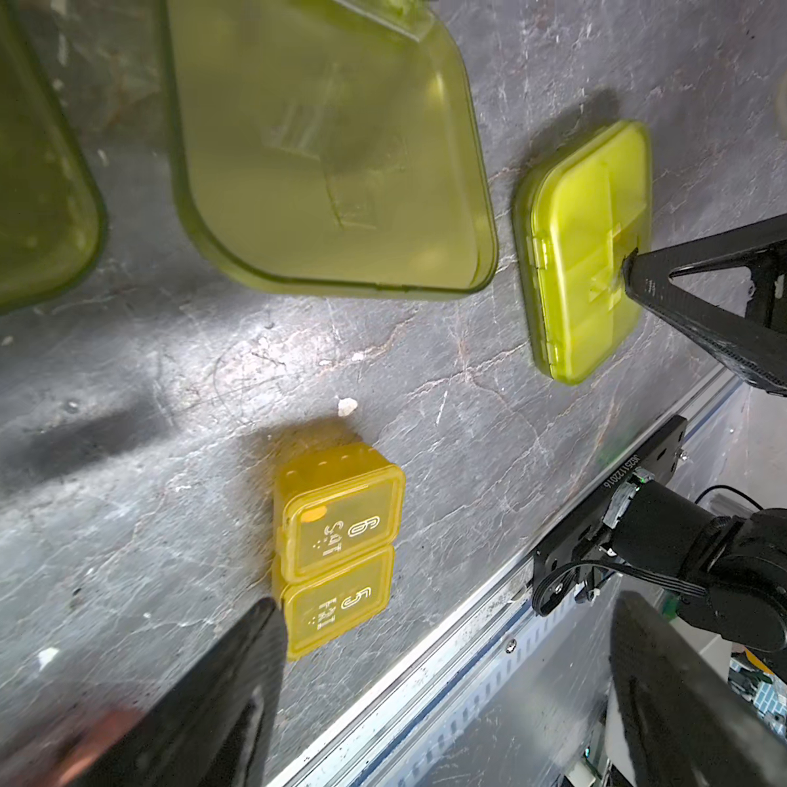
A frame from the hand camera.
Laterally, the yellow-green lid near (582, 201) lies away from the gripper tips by 2.0 inches to the right.
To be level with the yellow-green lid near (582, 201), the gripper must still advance 4.4 inches.
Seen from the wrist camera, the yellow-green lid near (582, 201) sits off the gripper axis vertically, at 2.7 inches up.
